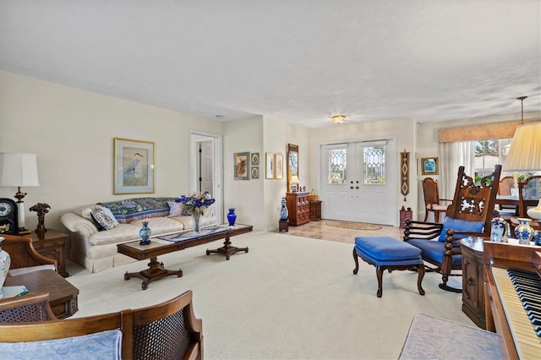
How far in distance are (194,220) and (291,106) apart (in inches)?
115

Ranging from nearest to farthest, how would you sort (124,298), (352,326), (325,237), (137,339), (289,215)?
(137,339) → (352,326) → (124,298) → (325,237) → (289,215)

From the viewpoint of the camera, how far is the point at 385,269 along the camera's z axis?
8.56 feet

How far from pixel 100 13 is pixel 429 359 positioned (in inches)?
128

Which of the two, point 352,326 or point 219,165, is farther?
point 219,165

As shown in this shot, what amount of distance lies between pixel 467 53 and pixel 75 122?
213 inches

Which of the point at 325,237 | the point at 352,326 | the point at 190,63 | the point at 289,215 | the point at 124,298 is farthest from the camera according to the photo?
the point at 289,215

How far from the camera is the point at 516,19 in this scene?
228 cm

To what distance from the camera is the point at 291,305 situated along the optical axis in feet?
7.99

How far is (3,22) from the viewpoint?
7.55 feet

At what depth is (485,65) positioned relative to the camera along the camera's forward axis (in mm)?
3236

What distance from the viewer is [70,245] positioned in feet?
12.6

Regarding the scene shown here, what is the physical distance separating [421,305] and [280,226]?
366cm

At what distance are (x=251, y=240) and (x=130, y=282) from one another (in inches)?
94.2

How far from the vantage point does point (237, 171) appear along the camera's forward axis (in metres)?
6.24

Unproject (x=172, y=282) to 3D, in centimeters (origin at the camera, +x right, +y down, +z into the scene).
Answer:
(-114, 119, 299)

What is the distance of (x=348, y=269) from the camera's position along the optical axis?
11.1 feet

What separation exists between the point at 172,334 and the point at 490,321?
63.9 inches

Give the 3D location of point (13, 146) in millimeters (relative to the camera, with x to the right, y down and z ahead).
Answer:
(-3424, -446, 3455)

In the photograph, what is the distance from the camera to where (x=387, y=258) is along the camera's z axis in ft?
8.55

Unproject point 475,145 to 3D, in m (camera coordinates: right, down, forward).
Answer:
(4.86, -0.81, 6.14)

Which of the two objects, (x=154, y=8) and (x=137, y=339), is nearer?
(x=137, y=339)

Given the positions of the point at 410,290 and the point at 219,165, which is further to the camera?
the point at 219,165
